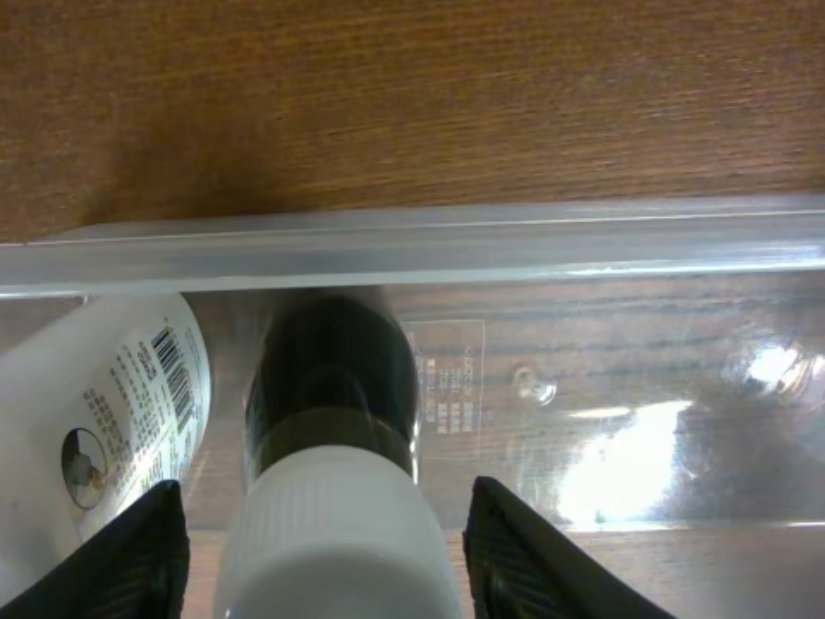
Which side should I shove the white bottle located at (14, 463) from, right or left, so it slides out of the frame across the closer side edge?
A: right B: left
A
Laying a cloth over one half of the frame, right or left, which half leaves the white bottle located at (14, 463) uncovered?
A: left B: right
B
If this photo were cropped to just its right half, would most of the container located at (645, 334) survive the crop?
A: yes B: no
A
